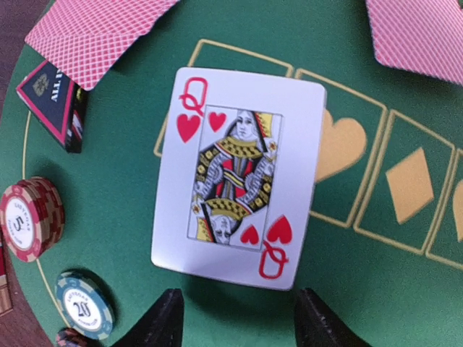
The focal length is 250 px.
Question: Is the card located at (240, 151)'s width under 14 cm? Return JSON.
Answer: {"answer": true}

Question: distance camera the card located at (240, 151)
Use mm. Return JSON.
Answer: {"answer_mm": 97}

